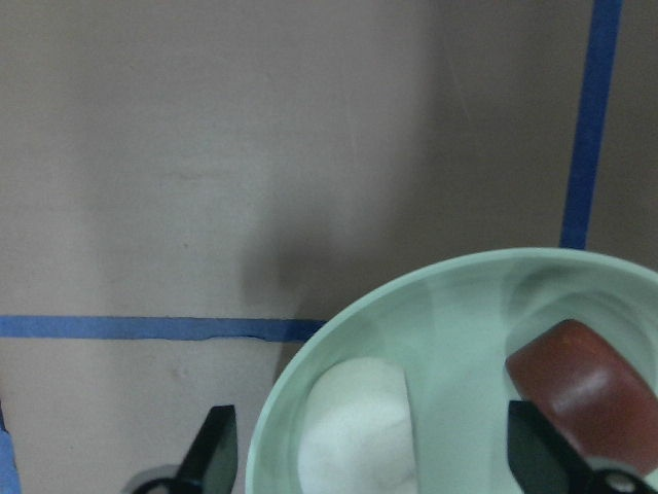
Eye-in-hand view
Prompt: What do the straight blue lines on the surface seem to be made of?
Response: Adhesive tape

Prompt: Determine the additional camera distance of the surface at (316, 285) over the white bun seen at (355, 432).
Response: approximately 31 mm

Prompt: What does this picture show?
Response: A pale green bowl holding a white rounded item and a shiny reddish-brown item sits on a greyish-brown surface marked with blue lines, with black gripper tips at the bottom edge.

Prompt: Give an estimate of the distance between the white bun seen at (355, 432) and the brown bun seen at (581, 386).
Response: approximately 78 mm

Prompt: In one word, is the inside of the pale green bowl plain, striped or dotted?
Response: Plain

